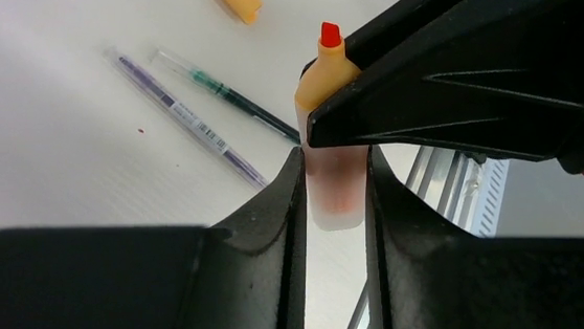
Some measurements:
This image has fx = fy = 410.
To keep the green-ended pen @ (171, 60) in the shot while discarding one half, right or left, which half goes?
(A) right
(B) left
(A)
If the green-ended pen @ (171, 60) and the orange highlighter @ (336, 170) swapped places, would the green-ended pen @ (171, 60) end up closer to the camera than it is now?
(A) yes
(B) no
(A)
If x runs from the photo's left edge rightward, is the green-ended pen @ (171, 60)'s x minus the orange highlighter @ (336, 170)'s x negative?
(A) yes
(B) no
(A)
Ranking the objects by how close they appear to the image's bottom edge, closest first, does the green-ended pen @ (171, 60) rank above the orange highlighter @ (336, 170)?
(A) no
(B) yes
(A)
